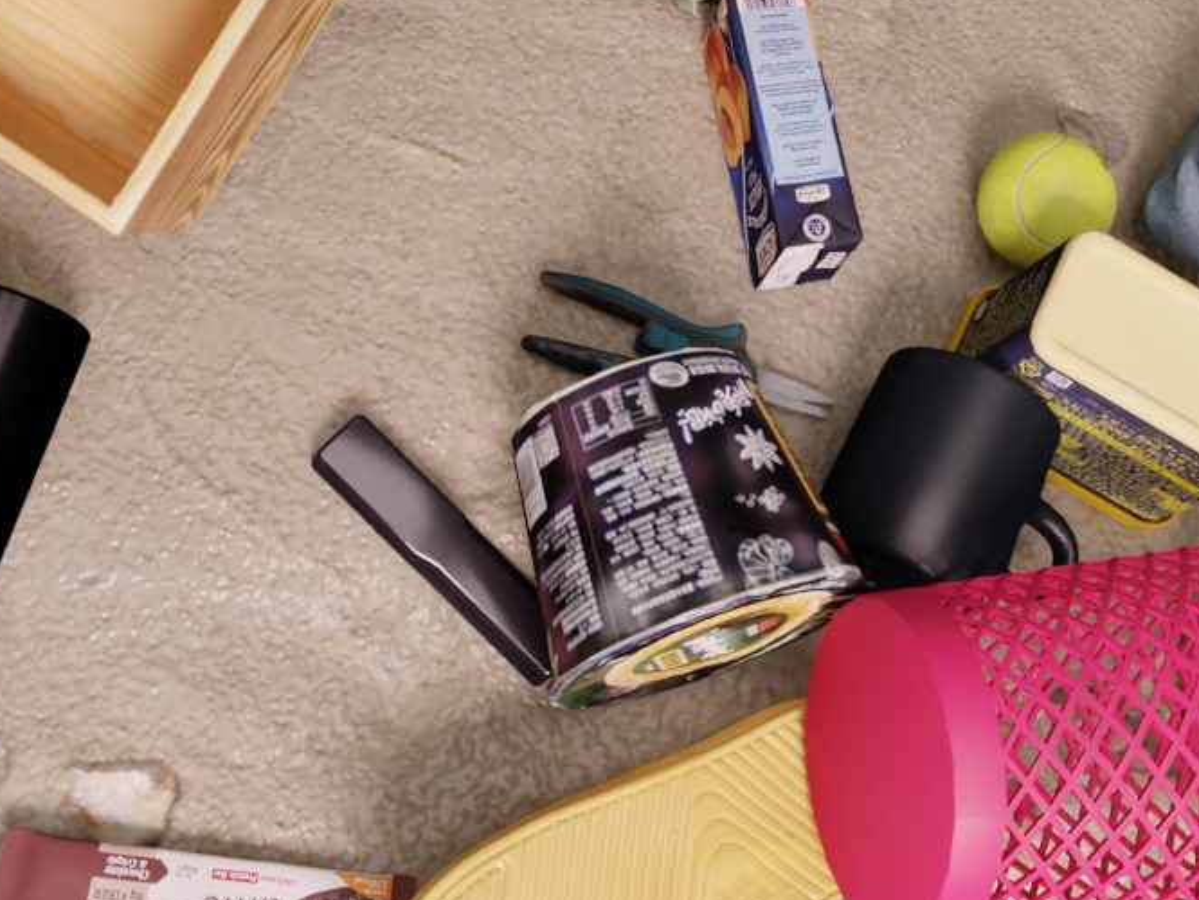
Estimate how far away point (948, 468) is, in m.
0.68
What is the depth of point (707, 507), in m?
0.61
